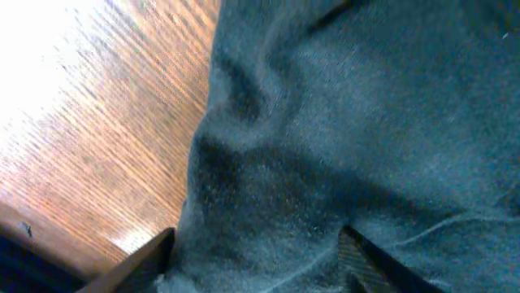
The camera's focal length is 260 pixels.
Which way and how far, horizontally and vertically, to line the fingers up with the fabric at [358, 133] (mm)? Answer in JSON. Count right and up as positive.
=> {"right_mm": 31, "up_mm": 40}
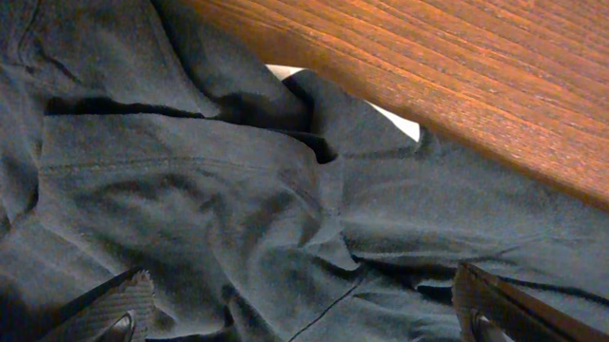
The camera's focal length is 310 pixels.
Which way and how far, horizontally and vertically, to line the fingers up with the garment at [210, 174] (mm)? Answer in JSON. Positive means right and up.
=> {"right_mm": -49, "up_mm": 0}
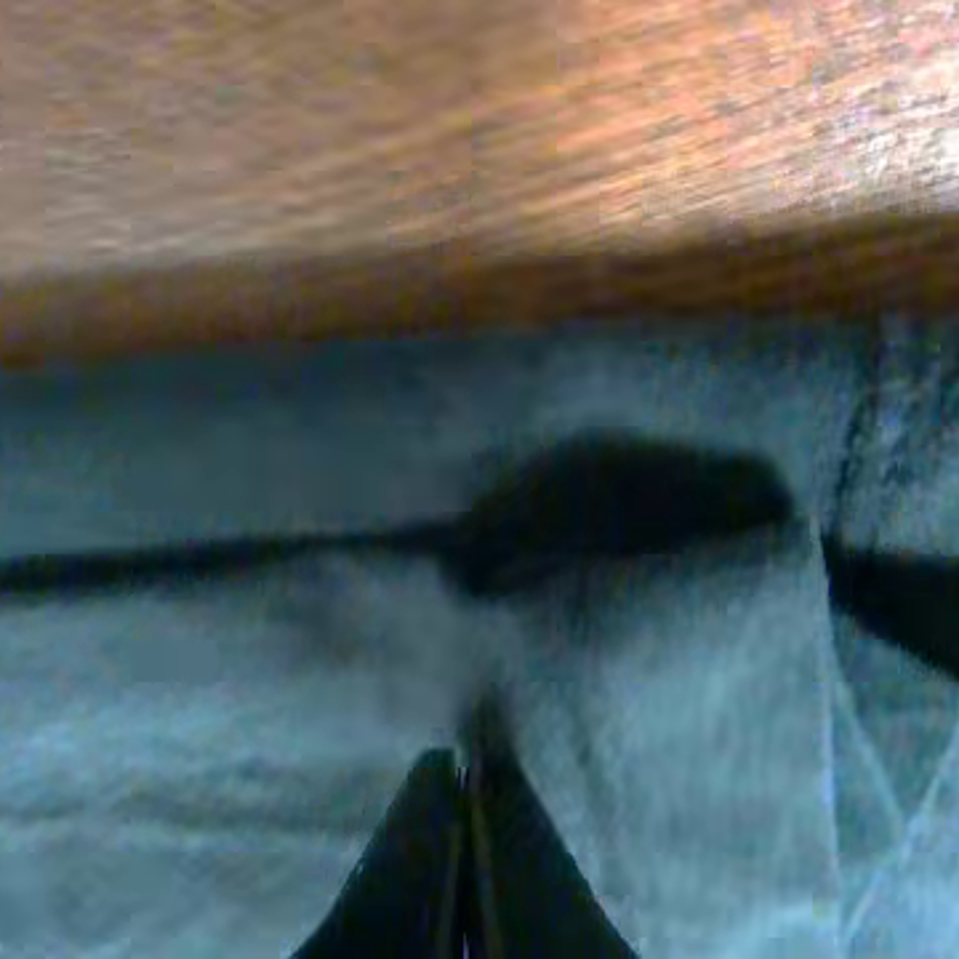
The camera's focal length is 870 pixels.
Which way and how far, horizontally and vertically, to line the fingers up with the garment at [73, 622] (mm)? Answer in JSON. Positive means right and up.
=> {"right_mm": -51, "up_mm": 7}
